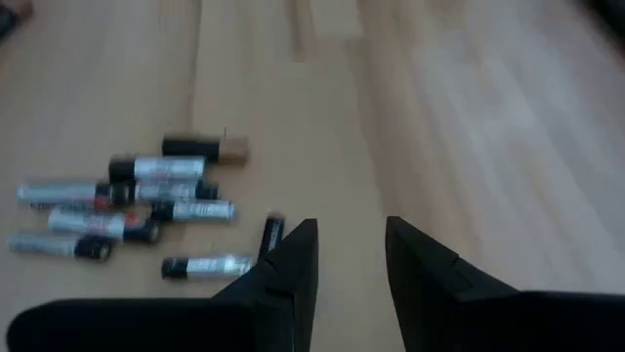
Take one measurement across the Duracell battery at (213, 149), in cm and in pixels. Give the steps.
True span ≈ 4.8 cm
Edges: (162, 148), (249, 151)
Span in the image = sqrt((249 - 162)^2 + (151 - 148)^2) = 87 px
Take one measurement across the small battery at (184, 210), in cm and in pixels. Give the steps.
True span ≈ 4.2 cm
Edges: (152, 210), (235, 210)
Span in the image = 235 - 152 = 83 px
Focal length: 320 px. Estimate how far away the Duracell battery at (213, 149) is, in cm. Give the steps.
Distance from the camera = focal length * true span / span in the image = 320 * 4.8 / 87 = 17.7 cm
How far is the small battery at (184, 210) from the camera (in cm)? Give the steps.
Distance from the camera = focal length * true span / span in the image = 320 * 4.2 / 83 = 16.2 cm
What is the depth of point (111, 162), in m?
0.17
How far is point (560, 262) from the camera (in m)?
0.18
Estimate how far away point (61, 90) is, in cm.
20.3
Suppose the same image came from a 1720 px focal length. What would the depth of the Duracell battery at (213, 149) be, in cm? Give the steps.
Distance from the camera = focal length * true span / span in the image = 1720 * 4.8 / 87 = 94.9 cm
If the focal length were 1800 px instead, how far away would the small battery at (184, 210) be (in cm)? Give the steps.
Distance from the camera = focal length * true span / span in the image = 1800 * 4.2 / 83 = 91.1 cm
